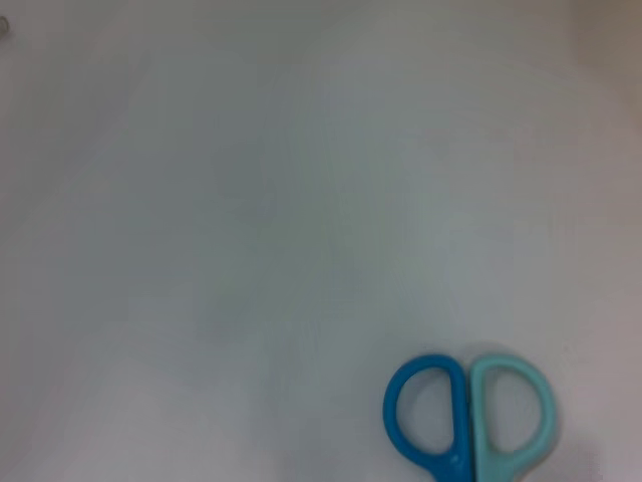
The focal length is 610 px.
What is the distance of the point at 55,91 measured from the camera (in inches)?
9.11

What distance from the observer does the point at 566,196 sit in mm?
205

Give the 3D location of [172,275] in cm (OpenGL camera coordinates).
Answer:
(-5.5, -1.2, -21.5)

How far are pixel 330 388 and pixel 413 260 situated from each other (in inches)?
2.01

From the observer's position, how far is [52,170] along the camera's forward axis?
22.7cm

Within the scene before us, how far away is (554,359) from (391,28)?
128 millimetres

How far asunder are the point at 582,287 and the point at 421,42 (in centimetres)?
10.1

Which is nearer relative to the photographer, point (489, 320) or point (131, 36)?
point (489, 320)

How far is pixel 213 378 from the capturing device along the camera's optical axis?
20.7cm

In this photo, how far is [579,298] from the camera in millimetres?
199

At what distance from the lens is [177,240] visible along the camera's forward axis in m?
0.217

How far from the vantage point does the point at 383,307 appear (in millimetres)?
205

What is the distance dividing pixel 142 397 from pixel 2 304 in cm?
6.3

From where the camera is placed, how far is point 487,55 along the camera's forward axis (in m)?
0.216

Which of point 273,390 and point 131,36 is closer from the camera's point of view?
point 273,390

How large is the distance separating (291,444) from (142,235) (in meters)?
0.089

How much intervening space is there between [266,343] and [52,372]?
0.249ft

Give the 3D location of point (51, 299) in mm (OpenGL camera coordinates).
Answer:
(-98, -20, -218)

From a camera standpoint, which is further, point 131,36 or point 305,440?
point 131,36

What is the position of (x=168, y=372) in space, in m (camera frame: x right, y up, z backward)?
(-0.055, -0.044, -0.209)

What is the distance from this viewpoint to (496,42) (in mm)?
216
